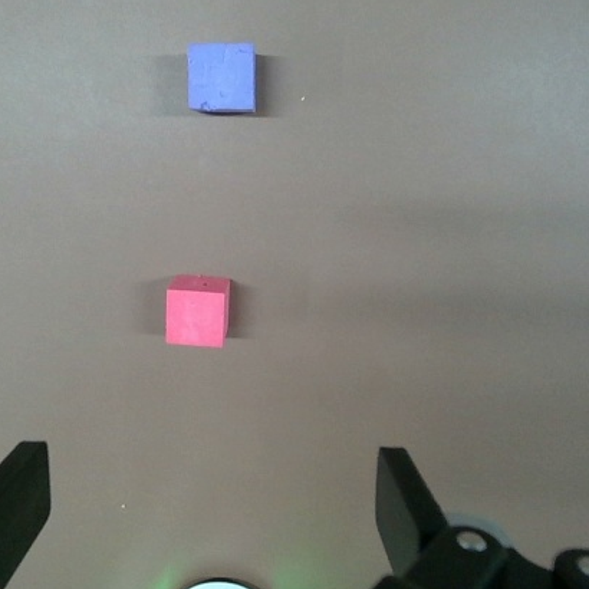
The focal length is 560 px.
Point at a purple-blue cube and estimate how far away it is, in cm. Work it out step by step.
Position in the image: (221, 78)
Edge pixels: (221, 43), (221, 114)
Size in pixels = 114 - 43 = 71 px
Physical size ~ 6.3 cm
Depth = focal length * physical size / size in pixels = 560 * 6.3 / 71 = 49.7 cm
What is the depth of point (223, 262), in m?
0.62
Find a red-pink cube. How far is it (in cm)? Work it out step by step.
Position in the image: (197, 312)
Edge pixels: (194, 345), (199, 276)
Size in pixels = sqrt((199 - 194)**2 + (345 - 276)**2) = 69 px
Physical size ~ 7.3 cm
Depth = focal length * physical size / size in pixels = 560 * 7.3 / 69 = 59.2 cm
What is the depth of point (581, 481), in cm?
65.4
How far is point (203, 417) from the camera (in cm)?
66.1
